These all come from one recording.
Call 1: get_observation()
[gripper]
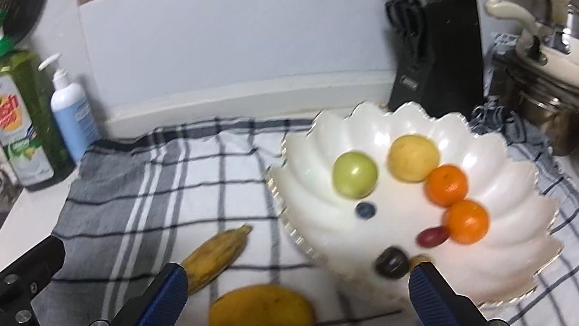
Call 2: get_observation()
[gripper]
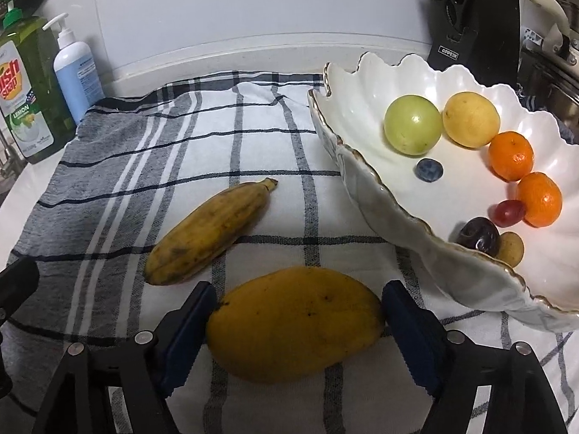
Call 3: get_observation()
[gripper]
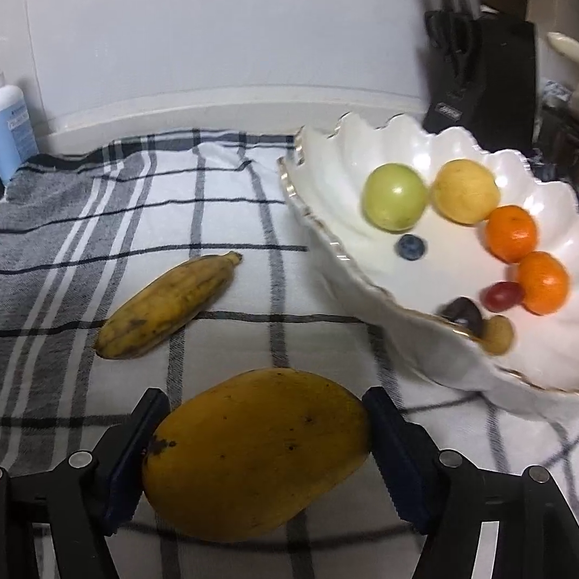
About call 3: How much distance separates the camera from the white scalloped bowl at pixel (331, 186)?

About 22.7 centimetres

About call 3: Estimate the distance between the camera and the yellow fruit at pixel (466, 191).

About 21.6 centimetres

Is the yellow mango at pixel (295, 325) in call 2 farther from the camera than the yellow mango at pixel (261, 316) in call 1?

No

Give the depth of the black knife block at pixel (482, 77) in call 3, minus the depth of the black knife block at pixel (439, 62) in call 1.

-12.9 centimetres

